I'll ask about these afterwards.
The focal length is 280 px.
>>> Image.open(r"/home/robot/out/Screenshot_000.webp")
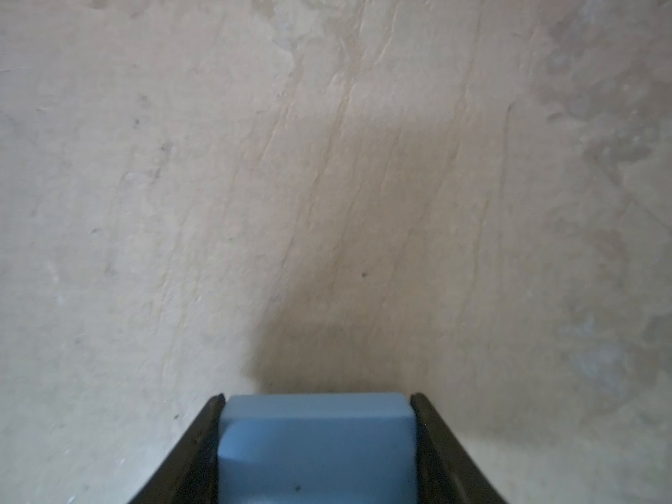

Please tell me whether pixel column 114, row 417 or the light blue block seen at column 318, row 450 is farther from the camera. Pixel column 114, row 417
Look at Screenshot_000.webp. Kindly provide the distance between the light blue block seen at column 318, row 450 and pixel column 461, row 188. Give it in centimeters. 9.8 cm
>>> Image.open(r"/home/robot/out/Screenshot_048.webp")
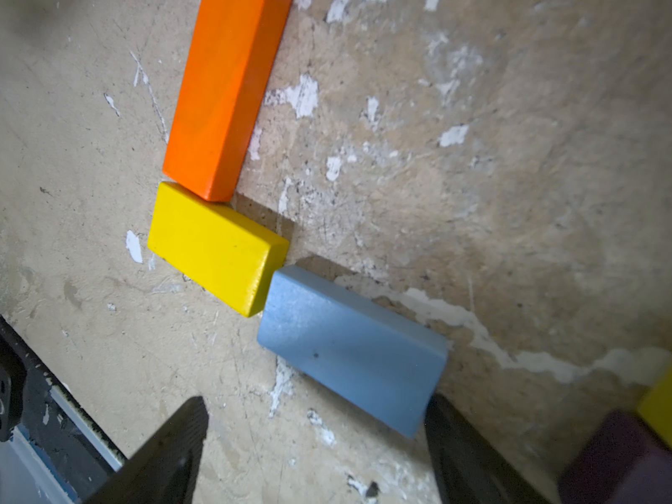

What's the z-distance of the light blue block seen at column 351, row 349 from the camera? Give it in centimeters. 9.2 cm
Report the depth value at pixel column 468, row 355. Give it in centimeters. 9.5 cm
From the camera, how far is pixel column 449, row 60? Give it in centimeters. 8.8 cm
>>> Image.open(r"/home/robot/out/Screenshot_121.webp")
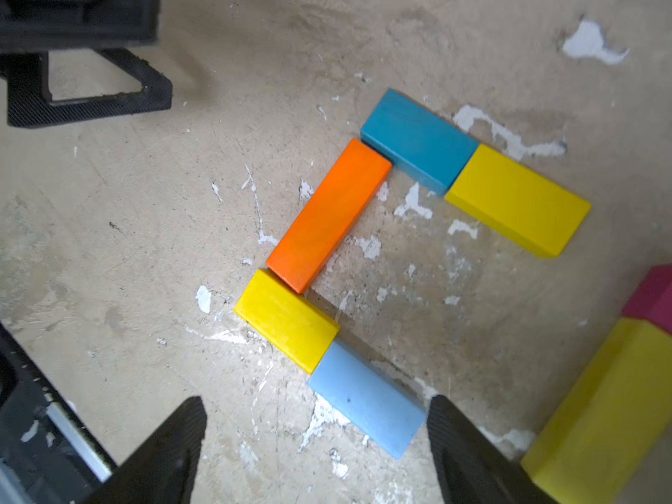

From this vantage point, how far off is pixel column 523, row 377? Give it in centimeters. 16.3 cm
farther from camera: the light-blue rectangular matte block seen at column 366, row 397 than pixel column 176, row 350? No
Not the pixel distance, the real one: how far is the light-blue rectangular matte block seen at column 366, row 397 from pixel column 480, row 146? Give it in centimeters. 14.2 cm
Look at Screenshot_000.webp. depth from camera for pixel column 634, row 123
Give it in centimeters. 11.5 cm
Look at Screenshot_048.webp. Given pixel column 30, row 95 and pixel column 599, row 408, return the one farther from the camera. Pixel column 30, row 95
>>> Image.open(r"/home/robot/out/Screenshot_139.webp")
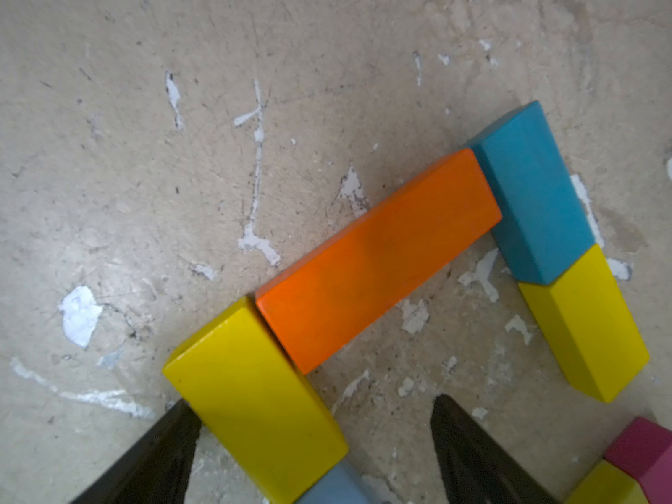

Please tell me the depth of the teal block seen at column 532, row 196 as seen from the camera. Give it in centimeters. 11.3 cm
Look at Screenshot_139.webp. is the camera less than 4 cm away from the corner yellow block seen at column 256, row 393 No
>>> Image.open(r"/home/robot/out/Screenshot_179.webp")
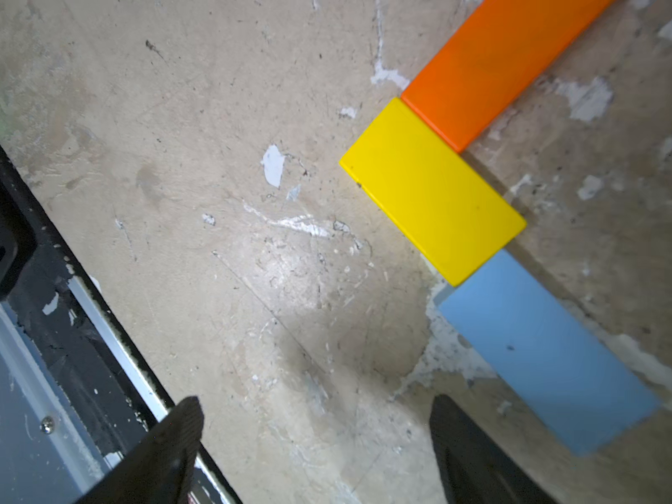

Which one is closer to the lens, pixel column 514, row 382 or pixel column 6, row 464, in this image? Pixel column 514, row 382
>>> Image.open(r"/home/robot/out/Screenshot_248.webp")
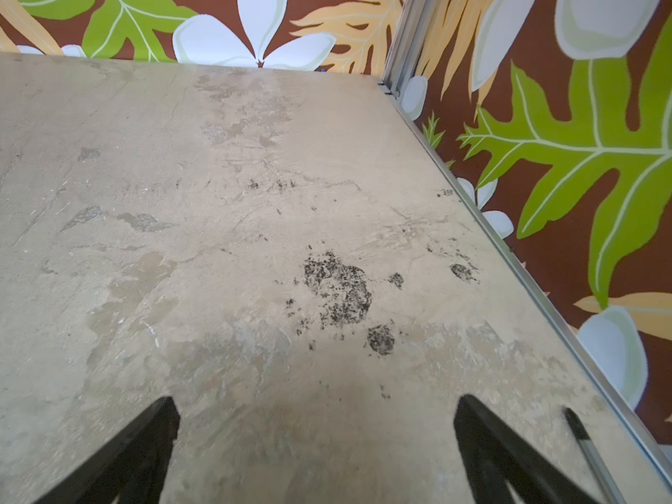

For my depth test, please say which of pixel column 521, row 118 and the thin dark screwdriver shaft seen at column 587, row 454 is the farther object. Pixel column 521, row 118
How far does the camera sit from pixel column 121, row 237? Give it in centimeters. 19.0 cm
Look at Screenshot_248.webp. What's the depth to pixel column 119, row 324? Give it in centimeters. 15.7 cm
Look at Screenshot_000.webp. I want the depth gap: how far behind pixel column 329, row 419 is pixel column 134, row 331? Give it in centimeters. 2.9 cm
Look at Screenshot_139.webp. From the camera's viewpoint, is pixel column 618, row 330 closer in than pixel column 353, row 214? No
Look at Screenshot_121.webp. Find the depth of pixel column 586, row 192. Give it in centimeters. 16.7 cm
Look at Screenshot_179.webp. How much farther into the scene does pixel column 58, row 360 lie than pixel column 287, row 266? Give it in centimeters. 3.7 cm
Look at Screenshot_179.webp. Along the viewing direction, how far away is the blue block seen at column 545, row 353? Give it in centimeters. 9.8 cm
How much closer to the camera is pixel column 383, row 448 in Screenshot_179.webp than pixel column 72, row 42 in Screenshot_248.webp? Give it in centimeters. 20.5 cm
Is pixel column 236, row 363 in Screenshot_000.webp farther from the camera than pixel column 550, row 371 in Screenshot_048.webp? Yes
